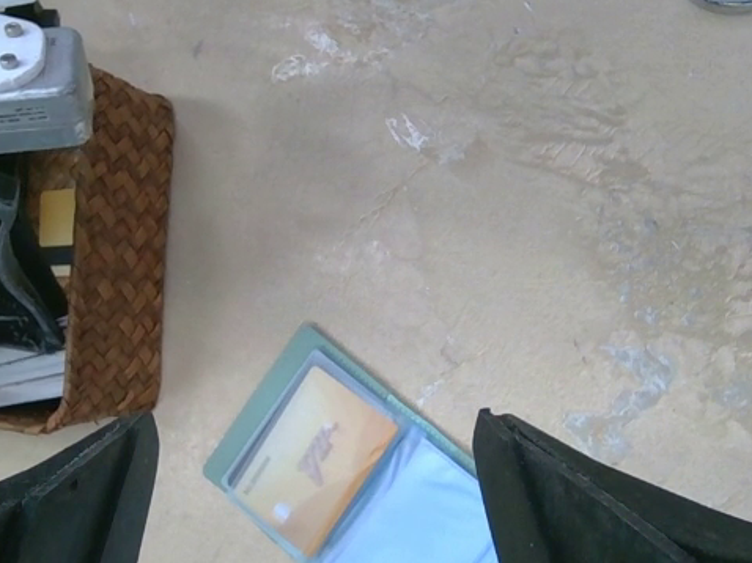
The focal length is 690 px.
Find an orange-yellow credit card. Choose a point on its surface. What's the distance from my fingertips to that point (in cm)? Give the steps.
Where the fingertips would meet: pixel (314, 440), depth ≈ 14.6 cm
Orange-yellow credit card: pixel (329, 436), depth ≈ 35.2 cm
Ahead = object depth - fingertip depth = 35.2 - 14.6 = 20.6 cm
Right of the fingertips ≈ 0.5 cm
Down from the fingertips ≈ 4.9 cm
Total distance = √(ahead² + right² + down²) = √(20.6² + 0.5² + 4.9²) = 21.2 cm
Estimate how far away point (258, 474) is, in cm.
36.3
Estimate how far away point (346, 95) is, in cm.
36.8
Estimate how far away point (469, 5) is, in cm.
34.7
